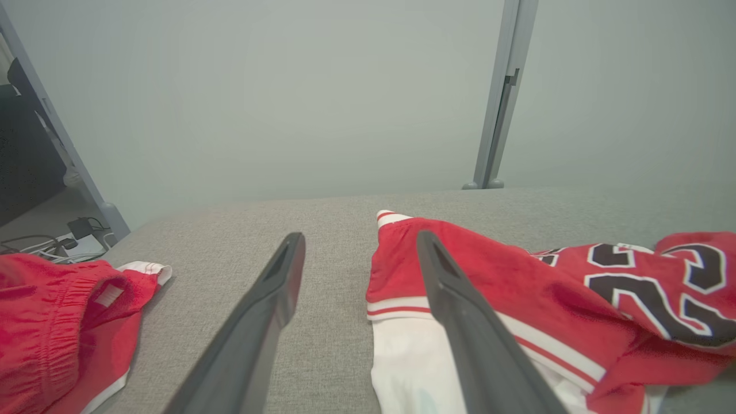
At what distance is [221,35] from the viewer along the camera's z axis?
0.534 meters

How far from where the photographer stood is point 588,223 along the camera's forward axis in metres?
0.336

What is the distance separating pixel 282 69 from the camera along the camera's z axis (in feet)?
1.877

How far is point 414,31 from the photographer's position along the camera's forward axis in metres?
0.550

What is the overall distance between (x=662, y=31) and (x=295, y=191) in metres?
0.899

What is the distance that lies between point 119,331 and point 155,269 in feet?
0.202

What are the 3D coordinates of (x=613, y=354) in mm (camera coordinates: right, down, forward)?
(141, 77, 156)

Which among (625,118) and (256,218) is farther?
(625,118)

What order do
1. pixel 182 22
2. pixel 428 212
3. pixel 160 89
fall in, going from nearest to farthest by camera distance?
pixel 428 212
pixel 182 22
pixel 160 89

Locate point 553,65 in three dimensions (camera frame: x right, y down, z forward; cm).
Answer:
(40.4, -33.8, 60.0)

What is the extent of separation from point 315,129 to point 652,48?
765mm

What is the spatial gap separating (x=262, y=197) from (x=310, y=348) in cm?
58.0

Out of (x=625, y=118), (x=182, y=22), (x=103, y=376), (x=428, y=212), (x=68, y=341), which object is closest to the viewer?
(x=68, y=341)

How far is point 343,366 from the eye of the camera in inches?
7.86

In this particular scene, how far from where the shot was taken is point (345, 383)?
0.625 ft

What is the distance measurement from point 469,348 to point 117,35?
30.87 inches

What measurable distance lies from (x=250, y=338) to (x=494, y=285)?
0.174 meters

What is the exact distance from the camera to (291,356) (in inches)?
8.15

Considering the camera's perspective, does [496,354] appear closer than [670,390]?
Yes

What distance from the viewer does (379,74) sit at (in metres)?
0.588

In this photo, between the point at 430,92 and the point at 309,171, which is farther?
the point at 309,171

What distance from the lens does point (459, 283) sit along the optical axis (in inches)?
3.17

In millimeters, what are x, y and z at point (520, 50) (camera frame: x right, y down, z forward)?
(322, -360, 585)
